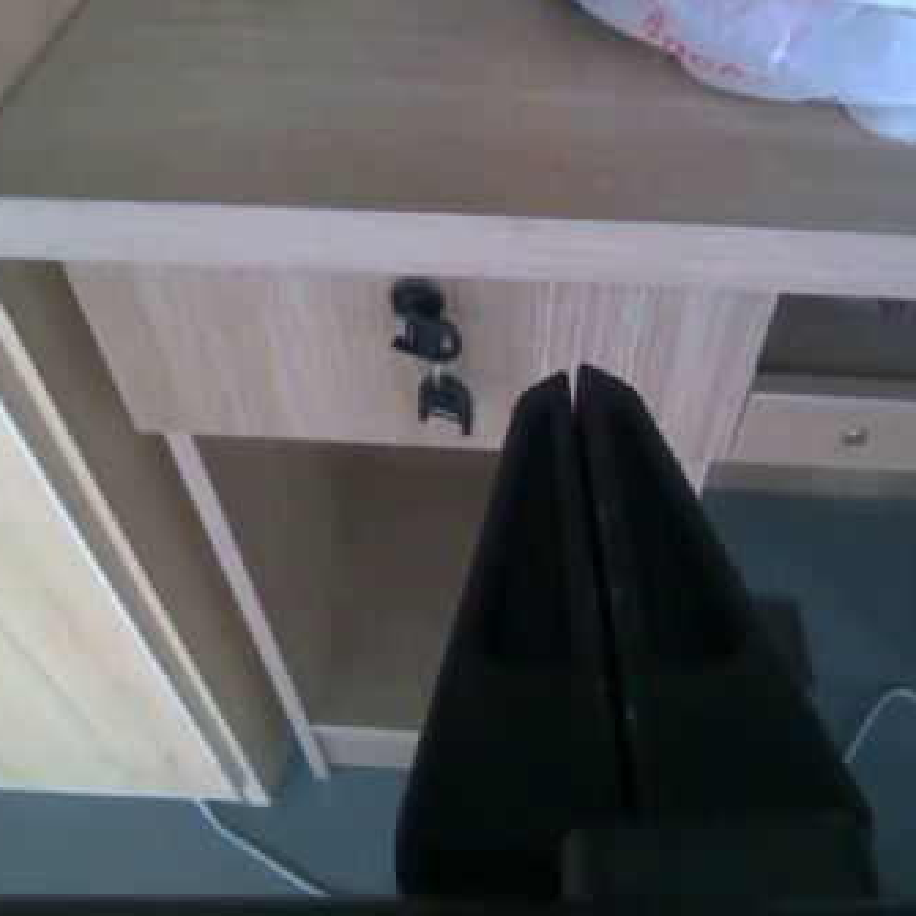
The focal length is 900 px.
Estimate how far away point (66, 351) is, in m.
0.422
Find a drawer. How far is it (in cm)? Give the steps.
Position in the image: (250, 351)
Edges: (101, 347), (751, 376)
Size in pixels = √((751 - 101)² + (376 - 347)²) = 651 px
Physical size ≈ 29.1 cm
Distance from the camera = focal length · physical size / size in pixels = 900 · 29.1 / 651 = 40.2 cm
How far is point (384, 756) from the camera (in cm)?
96.2
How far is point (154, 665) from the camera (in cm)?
59.5
